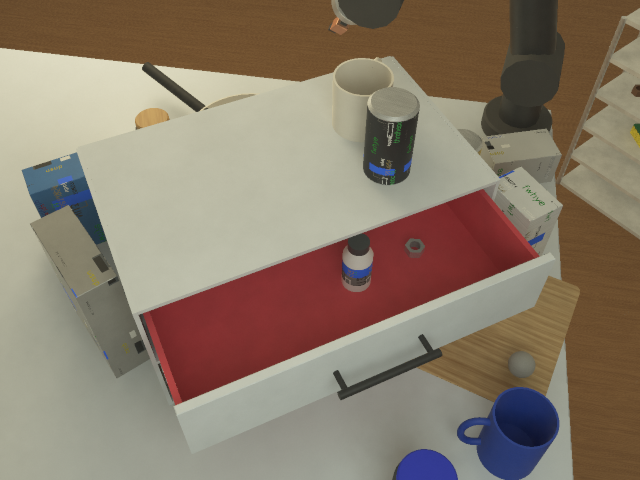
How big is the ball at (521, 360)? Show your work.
Real span ≈ 3.8 cm
Opposite edges: (521, 351), (521, 377)
Span in pixels = 377 - 351 = 26 px
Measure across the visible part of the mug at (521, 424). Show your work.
Real span ≈ 12.9 cm
Opposite edges: (481, 461), (549, 400)
Span in pixels = sqrt((549 - 481)^2 + (461 - 400)^2) = 91 px
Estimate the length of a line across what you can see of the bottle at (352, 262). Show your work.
Real span ≈ 4.1 cm
Opposite edges: (342, 262), (372, 262)
Span in pixels = 372 - 342 = 30 px
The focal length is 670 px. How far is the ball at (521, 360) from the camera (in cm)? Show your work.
Distance = focal length * real span / span in pixels = 670 * 3.8 / 26 = 97.9 cm
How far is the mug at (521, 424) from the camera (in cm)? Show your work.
Distance = focal length * real span / span in pixels = 670 * 12.9 / 91 = 95.0 cm
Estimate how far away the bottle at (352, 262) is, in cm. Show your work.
Distance = focal length * real span / span in pixels = 670 * 4.1 / 30 = 91.6 cm
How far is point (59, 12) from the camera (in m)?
3.245
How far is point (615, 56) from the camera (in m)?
2.098
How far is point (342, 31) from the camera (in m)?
1.230
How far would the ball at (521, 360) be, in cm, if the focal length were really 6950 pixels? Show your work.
Distance = focal length * real span / span in pixels = 6950 * 3.8 / 26 = 1015.8 cm
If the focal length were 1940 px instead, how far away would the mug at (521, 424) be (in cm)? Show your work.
Distance = focal length * real span / span in pixels = 1940 * 12.9 / 91 = 275.0 cm
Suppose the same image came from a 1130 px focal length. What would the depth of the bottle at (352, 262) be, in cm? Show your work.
Distance = focal length * real span / span in pixels = 1130 * 4.1 / 30 = 154.4 cm
